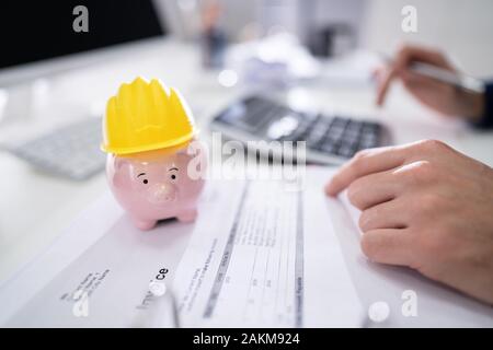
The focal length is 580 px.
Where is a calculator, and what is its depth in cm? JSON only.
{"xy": [298, 128], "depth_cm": 53.5}
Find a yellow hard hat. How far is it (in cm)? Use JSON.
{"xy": [146, 118], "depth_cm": 35.4}
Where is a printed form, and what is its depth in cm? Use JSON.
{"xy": [265, 261], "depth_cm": 35.9}
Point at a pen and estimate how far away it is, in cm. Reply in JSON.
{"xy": [445, 77], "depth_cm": 62.9}
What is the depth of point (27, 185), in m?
0.473
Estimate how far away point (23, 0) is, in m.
0.532
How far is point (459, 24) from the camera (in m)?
0.729
